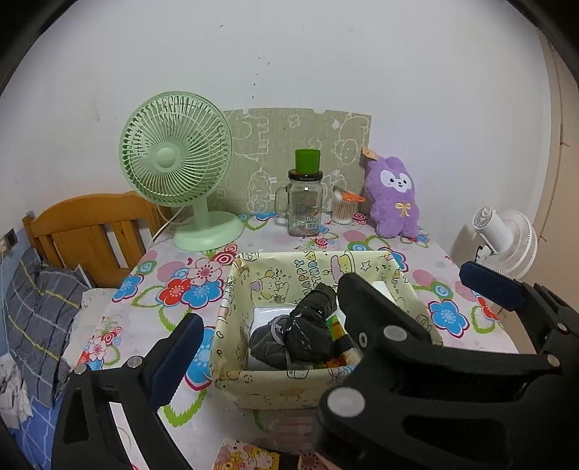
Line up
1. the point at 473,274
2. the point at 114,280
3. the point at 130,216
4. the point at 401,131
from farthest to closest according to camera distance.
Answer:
the point at 114,280
the point at 130,216
the point at 401,131
the point at 473,274

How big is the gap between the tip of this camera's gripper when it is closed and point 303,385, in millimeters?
61

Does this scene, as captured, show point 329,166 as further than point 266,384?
Yes

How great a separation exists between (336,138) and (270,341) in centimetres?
49.9

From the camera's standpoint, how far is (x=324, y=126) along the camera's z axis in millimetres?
491

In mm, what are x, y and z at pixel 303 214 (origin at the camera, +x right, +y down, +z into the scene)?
(23, -80, 459)

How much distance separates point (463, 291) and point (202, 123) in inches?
21.67

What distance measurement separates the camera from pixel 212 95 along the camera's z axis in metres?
0.42

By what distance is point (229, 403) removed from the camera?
195 millimetres

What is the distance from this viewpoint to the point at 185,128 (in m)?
0.28

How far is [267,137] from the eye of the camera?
500 millimetres

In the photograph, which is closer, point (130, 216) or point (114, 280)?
point (130, 216)

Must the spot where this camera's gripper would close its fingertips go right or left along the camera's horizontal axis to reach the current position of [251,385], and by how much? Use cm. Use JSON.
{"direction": "left", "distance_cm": 2.8}

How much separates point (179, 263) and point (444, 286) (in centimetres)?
52.0

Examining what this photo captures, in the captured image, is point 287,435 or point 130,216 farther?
point 130,216

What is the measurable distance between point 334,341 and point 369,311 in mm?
155

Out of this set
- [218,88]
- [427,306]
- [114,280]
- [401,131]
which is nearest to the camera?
[427,306]

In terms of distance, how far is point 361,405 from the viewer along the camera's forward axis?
3.9 centimetres

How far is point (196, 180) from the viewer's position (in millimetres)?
337

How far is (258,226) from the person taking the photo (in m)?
0.54

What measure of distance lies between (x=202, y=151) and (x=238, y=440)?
393 mm

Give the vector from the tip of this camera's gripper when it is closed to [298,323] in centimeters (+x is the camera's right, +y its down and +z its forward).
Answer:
(0.6, 3.1, 7.2)

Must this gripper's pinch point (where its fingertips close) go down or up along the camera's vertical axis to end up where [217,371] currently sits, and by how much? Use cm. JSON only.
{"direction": "down", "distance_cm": 4.9}

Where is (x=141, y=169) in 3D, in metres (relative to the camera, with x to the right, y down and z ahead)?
(-0.263, -0.145, 0.304)

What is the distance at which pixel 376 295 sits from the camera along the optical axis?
79mm

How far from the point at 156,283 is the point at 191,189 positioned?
183mm

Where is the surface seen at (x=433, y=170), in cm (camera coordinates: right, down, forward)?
(43.7, -25.6, 55.4)
